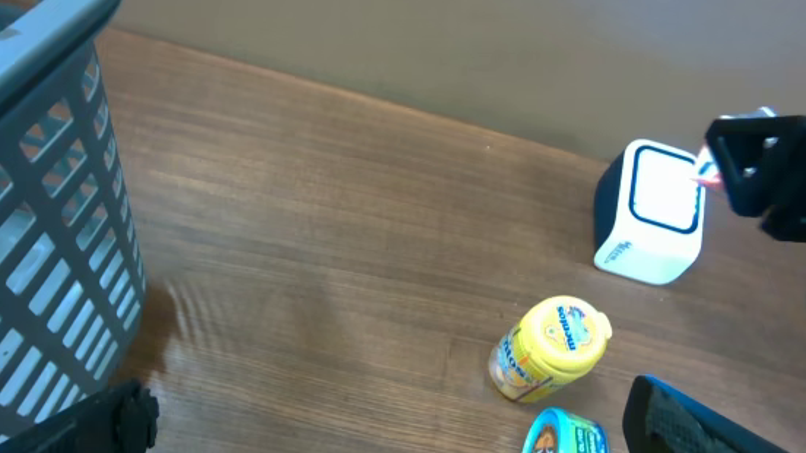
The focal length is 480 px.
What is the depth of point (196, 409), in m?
0.353
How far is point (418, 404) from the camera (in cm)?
38.5
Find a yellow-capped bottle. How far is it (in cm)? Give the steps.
Pixel: (549, 351)
Opposite edges: (520, 321), (576, 377)
Size in the image = sqrt((576 - 520)^2 + (377 - 321)^2) = 79 px
Real size ≈ 5.4 cm
Distance from the camera = focal length * real size / size in the image = 480 * 5.4 / 79 = 32.8 cm
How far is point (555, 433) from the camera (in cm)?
32.8
